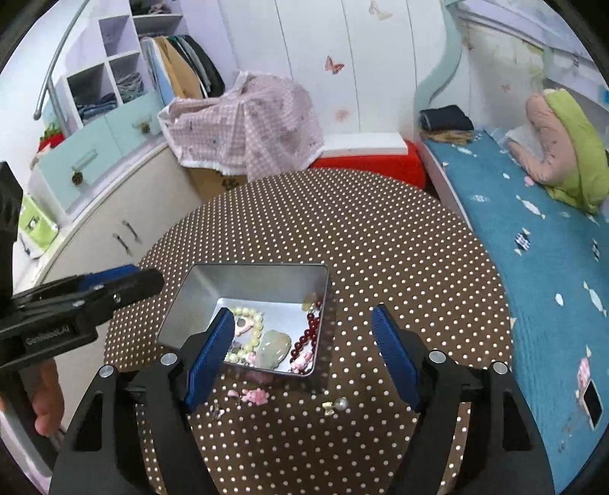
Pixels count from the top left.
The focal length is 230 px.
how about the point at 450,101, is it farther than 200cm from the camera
No
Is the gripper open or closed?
Open
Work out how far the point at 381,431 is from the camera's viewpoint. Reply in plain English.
The depth is 14.5cm.
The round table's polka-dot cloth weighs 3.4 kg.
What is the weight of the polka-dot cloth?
3.4 kg
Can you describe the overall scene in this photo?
A black gripper with blue finger pads reaches over a round table with a brown and white polka-dot cloth, where a metal container holds beaded jewellery and a few small trinkets lie nearby. Behind it are shelves of clothes and a pale wall with butterfly decorations. A bed with a blue patterned cover is on the right.
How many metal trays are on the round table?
There is one metal tray on the table.
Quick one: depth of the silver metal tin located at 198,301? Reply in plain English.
Roughly 23.7cm.
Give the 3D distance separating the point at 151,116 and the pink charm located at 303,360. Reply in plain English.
Somewhere around 128.7cm.
